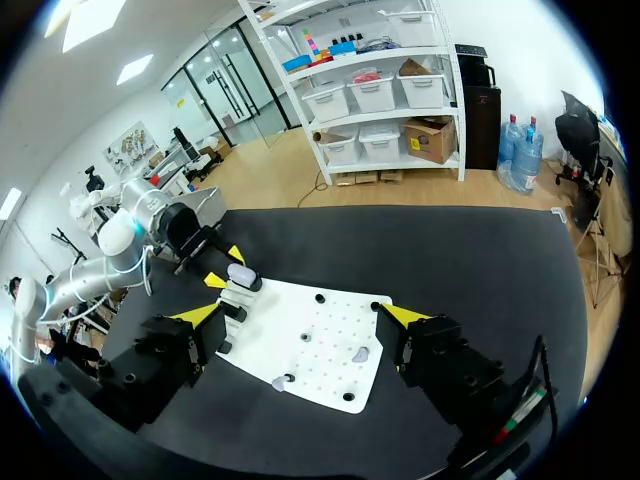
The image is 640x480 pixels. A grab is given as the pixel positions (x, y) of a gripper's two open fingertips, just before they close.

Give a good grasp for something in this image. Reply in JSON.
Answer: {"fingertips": [[284, 368], [288, 397]]}

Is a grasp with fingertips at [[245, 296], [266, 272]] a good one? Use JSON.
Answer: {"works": true}

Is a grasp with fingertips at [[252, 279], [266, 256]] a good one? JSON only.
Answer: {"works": false, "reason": "finger_hits_object"}

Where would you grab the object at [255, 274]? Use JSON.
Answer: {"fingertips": [[241, 293], [254, 269]]}

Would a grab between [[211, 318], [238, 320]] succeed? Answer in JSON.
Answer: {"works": false, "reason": "finger_hits_object"}

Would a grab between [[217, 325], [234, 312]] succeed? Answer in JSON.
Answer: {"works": false, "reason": "misses"}

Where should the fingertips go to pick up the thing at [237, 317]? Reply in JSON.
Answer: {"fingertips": [[245, 306], [245, 330]]}

